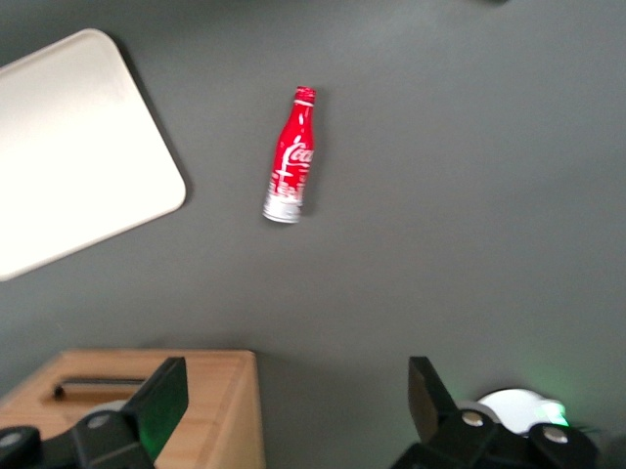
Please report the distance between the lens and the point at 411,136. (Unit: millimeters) Close to 549 mm.
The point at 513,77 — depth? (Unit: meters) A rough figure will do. The point at 513,77 sits about 0.52 m away.
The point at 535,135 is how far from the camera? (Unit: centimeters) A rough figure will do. The depth is 54 cm.
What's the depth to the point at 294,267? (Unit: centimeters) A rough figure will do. Estimated at 61 cm.
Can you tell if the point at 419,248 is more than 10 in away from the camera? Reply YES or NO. YES.
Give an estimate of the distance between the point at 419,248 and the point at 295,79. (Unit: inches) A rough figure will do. Just about 12 in.
